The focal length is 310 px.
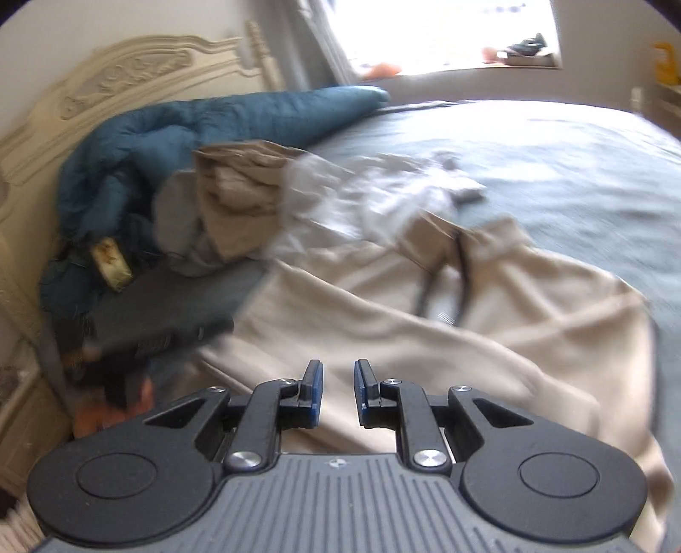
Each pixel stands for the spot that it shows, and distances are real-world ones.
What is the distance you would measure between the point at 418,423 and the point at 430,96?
2.200m

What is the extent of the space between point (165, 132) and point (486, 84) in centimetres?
181.8

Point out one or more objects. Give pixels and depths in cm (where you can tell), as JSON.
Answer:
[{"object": "cream carved headboard", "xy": [106, 81], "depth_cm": 82.2}, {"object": "bright window", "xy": [447, 30]}, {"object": "grey bed cover", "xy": [574, 169], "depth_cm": 48.4}, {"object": "blue quilt", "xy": [191, 123], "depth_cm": 90.3}, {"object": "beige garment", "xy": [425, 323], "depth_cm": 31.5}]

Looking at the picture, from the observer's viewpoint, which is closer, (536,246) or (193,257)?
(536,246)

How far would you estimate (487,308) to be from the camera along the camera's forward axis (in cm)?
30.9

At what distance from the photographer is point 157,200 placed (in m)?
0.641

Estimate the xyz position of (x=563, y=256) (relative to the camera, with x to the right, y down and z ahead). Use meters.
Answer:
(0.265, -0.042, 0.306)

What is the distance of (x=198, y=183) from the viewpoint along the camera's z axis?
1.965 feet

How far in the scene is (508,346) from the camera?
10.29 inches

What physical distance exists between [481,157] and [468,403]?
2.313 feet

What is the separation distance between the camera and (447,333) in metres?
0.292

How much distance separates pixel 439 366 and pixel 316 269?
8.47 inches

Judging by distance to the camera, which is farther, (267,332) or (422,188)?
(422,188)

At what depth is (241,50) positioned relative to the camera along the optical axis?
137.9cm

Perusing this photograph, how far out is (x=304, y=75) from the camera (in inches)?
71.28

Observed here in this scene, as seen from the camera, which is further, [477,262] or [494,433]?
[477,262]

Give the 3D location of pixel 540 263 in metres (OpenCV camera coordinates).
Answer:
(0.230, -0.032, 0.309)

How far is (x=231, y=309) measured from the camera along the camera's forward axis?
0.464 m
